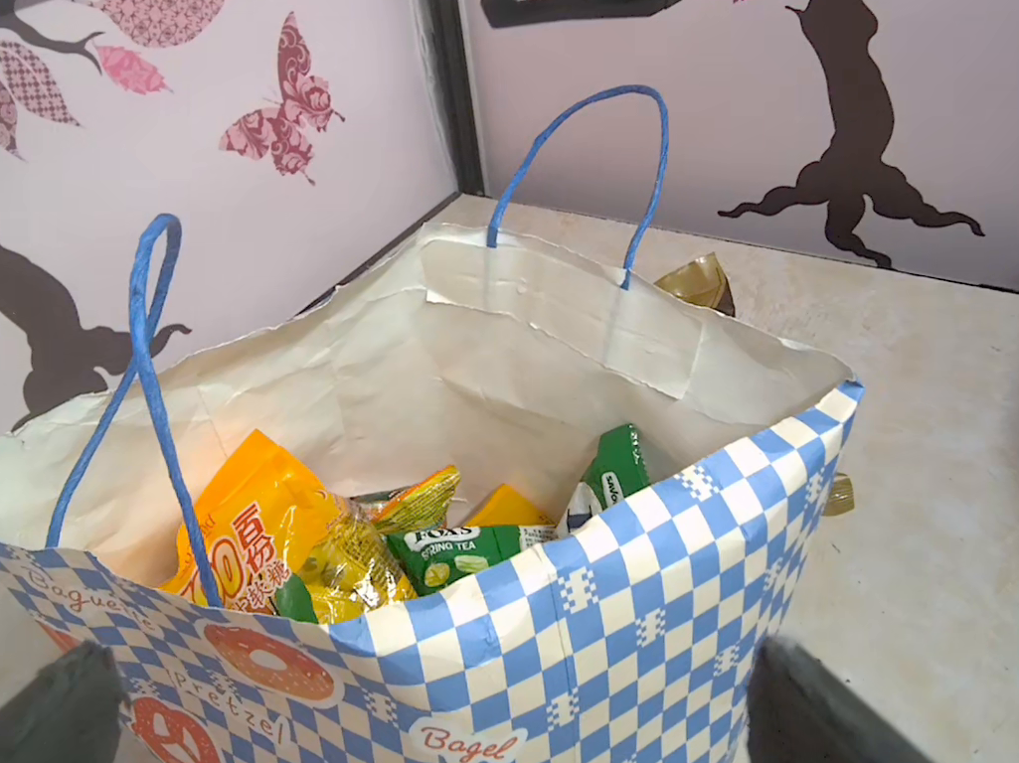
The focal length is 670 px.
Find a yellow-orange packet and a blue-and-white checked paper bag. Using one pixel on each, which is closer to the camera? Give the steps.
Yellow-orange packet: pixel (263, 511), depth ≈ 33.4 cm
Blue-and-white checked paper bag: pixel (468, 755), depth ≈ 19.6 cm
Depths: 19.6 < 33.4
Answer: blue-and-white checked paper bag
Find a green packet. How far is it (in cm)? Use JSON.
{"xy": [442, 551], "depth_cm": 37.7}
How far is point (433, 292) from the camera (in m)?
0.38
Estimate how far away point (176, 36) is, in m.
0.68
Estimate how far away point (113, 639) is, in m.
0.23
